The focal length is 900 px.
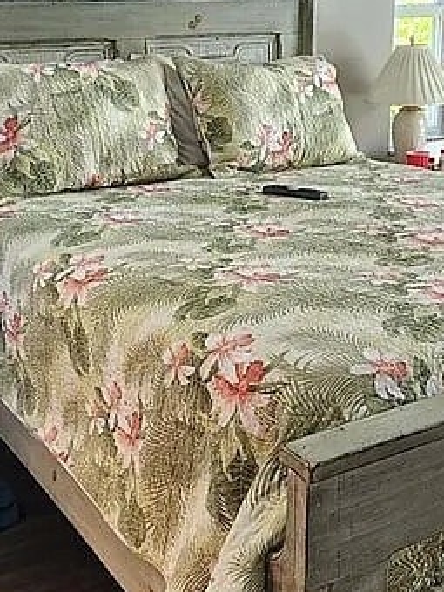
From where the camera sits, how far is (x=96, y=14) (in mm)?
2814

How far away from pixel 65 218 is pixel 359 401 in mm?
1123

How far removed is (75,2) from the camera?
2765 mm

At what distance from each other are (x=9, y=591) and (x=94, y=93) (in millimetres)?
1292

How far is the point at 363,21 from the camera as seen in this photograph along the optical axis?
355 centimetres

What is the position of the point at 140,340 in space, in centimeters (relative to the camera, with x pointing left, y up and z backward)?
(14, -7, -151)

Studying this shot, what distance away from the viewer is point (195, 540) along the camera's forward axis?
133 cm

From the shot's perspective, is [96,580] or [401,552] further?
[96,580]

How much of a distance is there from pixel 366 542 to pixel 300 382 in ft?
0.73

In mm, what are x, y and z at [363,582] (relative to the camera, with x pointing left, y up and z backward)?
(-176, -355, -1163)

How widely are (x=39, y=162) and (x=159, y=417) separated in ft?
3.74

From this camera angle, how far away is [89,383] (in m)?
1.67

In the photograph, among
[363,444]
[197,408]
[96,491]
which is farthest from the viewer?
[96,491]

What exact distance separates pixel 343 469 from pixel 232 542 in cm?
22

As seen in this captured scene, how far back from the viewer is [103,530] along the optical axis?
1.78 meters

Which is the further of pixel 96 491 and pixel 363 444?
pixel 96 491

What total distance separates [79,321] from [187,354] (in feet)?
1.19

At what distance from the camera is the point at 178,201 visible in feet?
7.57

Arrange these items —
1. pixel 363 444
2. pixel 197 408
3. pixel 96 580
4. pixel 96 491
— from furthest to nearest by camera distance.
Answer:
pixel 96 580 > pixel 96 491 > pixel 197 408 > pixel 363 444

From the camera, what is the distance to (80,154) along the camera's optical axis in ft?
7.94

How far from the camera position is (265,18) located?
3.20 m

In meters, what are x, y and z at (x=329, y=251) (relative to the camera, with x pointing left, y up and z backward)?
(-0.22, 0.09, -1.81)

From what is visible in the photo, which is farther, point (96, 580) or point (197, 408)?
point (96, 580)
